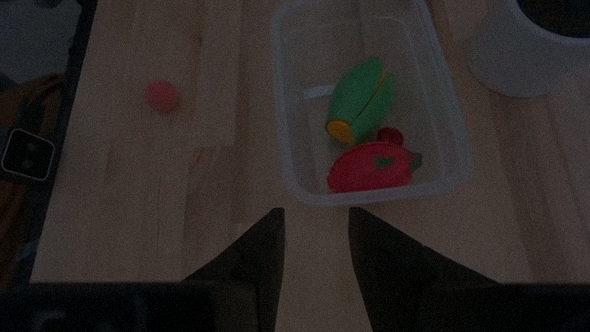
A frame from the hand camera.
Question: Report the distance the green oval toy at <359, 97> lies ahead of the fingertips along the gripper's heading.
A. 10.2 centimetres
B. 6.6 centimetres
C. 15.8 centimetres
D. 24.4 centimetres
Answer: C. 15.8 centimetres

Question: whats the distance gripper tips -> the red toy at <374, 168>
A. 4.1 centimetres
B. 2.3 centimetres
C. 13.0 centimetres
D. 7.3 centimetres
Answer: C. 13.0 centimetres

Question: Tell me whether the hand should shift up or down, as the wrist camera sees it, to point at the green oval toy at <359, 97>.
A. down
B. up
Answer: B. up

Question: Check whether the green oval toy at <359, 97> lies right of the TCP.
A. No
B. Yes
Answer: B. Yes

